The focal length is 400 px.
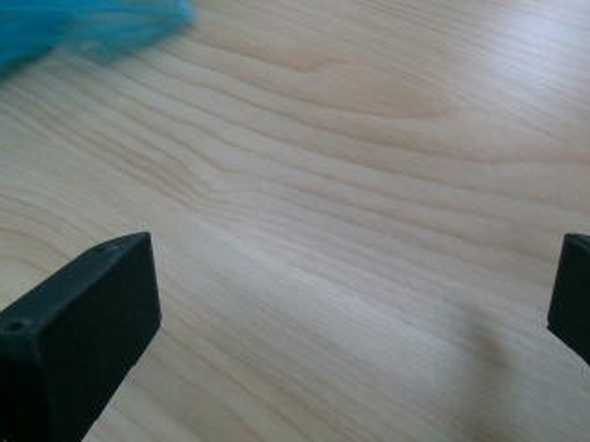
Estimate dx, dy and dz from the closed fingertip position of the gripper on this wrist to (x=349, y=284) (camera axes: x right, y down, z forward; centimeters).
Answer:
(0.1, 1.1, 0.8)

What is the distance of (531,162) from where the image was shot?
0.136 m

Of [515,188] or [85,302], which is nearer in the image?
[85,302]

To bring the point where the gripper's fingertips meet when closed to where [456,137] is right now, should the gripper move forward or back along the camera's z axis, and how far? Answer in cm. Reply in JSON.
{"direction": "forward", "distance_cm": 3.1}

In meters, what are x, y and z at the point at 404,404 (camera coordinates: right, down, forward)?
(0.029, 0.049, 0.104)

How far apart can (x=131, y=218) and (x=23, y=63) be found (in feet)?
0.305

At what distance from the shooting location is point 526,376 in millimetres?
105

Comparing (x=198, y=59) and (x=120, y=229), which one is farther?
(x=198, y=59)

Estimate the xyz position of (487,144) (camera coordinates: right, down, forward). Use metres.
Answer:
(0.070, -0.028, 0.141)

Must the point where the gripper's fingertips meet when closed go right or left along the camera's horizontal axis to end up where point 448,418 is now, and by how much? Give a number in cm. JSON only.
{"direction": "right", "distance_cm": 2.4}

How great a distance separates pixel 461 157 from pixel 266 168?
0.069 m

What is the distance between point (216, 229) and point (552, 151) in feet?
0.397

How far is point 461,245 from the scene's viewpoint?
123 millimetres

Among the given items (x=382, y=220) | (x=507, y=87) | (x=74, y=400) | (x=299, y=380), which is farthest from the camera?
(x=507, y=87)

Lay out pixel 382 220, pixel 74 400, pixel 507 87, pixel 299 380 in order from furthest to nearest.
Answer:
pixel 507 87, pixel 382 220, pixel 299 380, pixel 74 400

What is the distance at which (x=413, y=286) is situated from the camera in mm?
118

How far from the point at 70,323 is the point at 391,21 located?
17.0 centimetres

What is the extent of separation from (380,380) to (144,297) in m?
0.065

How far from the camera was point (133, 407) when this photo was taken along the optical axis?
10.7 cm

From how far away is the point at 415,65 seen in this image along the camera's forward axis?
16.0cm

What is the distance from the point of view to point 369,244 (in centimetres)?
12.5

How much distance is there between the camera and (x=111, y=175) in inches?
5.57

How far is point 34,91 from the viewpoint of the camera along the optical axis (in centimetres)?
16.2

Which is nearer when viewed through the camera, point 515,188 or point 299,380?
point 299,380

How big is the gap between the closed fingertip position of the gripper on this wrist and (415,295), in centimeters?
2.5

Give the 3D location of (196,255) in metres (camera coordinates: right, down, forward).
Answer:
(-0.030, 0.011, 0.126)

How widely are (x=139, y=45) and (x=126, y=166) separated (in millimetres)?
62
